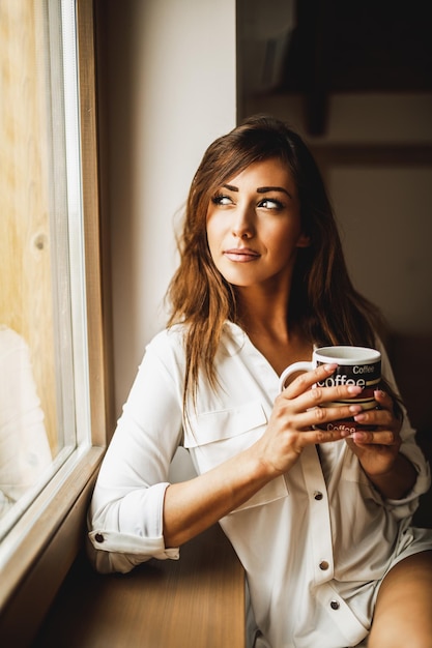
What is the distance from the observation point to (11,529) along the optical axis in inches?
34.6

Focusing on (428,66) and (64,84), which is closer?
(64,84)

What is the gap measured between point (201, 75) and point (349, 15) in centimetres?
102

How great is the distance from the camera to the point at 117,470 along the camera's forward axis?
3.45 ft

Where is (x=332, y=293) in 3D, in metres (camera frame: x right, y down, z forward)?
(0.26, -0.07, 1.38)

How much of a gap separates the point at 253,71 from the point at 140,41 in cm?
85

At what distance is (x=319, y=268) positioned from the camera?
135cm

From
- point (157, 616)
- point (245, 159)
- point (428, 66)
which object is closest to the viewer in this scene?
point (157, 616)

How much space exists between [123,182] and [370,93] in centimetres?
116

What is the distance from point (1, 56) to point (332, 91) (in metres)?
1.52

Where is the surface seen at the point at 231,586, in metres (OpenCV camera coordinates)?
(0.03, 0.46, 1.07)

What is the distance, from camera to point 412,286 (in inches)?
87.4

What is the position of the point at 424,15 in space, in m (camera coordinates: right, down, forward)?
(0.71, -1.05, 2.07)

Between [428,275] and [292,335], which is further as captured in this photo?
[428,275]

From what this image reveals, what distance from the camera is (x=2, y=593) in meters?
0.74

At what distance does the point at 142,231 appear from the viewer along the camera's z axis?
137 centimetres

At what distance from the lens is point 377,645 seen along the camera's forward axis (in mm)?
959

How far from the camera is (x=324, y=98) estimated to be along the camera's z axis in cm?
211

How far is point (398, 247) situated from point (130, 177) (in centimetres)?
118

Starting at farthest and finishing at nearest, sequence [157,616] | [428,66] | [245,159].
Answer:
1. [428,66]
2. [245,159]
3. [157,616]

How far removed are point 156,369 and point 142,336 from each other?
29 cm

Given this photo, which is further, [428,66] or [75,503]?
[428,66]

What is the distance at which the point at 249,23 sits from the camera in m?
2.04
